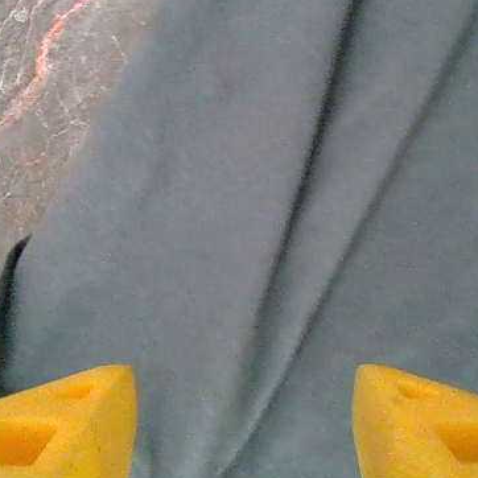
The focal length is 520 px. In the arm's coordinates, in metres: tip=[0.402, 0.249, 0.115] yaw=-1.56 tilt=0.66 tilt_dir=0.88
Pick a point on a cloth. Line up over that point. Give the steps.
Cloth: pixel (374, 147)
Where the gripper would land: (387, 287)
Error right in the picture ≈ -0.004 m
Error up in the picture ≈ 0.047 m
Picture right, in the arm's axes = (cos(yaw), sin(yaw)) = (cos(-1.56), sin(-1.56)) = (0.011, -1.000)
Picture up, in the arm's axes = (-sin(yaw), cos(yaw)) = (1.000, 0.011)
Move = error right · picture right + error up · picture up = -0.004 · (0.011, -1.000) + 0.047 · (1.000, 0.011) = (0.047, 0.005) m
Target = tip + move = (0.402, 0.249) + (0.047, 0.005) = (0.449, 0.254) m
Length of the move = √(0.047² + 0.005²) = 0.047 m
Lined up to begin with (within 0.02 m)? 0.047 ≥ 0.02, so no
